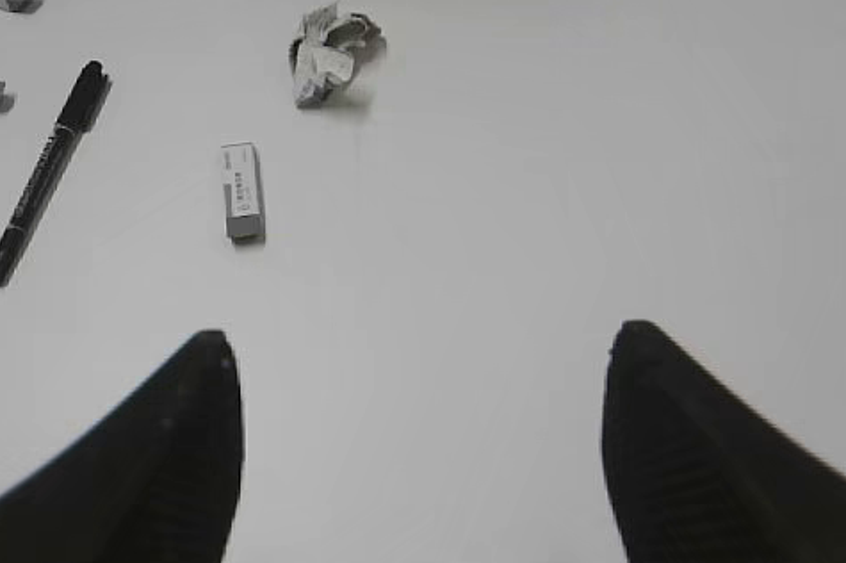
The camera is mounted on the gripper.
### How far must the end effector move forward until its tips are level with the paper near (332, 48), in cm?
35.5 centimeters.

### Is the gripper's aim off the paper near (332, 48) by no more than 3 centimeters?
No.

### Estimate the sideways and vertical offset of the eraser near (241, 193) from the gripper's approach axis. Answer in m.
0.084 meters to the left, 0.088 meters down.

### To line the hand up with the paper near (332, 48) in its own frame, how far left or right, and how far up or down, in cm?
4.4 centimeters to the left, 3.7 centimeters down.

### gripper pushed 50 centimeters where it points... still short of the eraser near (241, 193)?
No.

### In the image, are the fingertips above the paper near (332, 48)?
No.

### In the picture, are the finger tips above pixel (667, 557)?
Yes.

